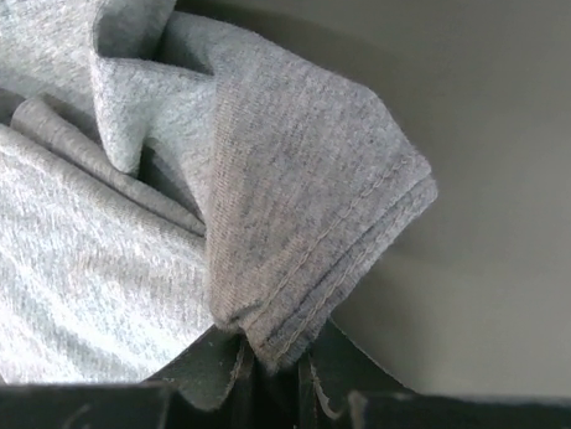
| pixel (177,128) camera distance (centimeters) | 13.7 |
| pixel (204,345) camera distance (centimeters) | 9.2 |
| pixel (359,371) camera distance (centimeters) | 8.0 |
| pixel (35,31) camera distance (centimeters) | 15.4 |
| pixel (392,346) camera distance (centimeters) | 18.3 |
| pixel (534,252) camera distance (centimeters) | 14.4 |
